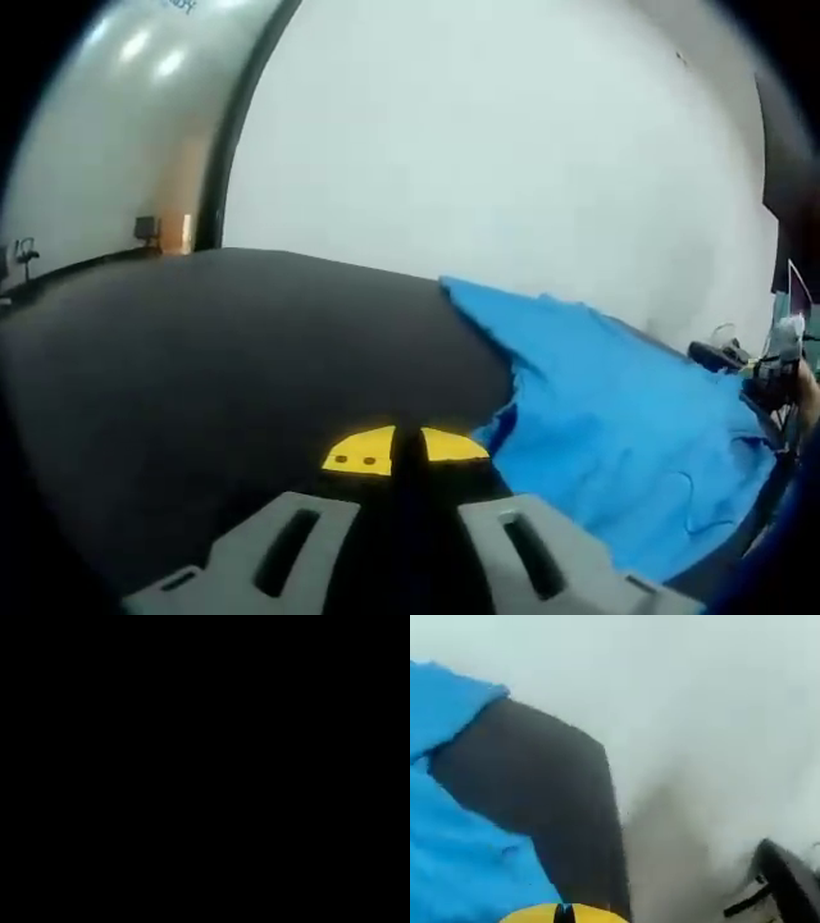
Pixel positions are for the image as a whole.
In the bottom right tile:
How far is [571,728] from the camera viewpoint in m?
0.570

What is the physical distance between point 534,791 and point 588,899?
0.140 m

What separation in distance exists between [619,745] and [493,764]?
15.25 inches

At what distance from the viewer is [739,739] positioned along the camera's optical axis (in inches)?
25.43

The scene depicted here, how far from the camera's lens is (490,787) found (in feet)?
0.792

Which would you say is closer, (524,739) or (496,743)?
(496,743)

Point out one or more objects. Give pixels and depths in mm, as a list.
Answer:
- table (547, 785): 304 mm

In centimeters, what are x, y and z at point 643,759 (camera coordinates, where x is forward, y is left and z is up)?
(65.2, -7.3, 2.5)

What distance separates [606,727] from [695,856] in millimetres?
531

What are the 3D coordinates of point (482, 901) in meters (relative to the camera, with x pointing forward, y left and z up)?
(0.134, 0.081, -0.085)

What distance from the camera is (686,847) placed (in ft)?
2.616

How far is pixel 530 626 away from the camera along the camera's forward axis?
49.0cm

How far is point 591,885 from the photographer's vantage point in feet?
0.674

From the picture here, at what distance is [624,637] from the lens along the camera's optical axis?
522mm

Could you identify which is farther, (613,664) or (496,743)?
(613,664)

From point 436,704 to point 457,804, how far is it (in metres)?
0.210

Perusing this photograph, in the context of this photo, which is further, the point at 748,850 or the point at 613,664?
the point at 748,850

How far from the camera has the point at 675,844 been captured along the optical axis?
2.582ft
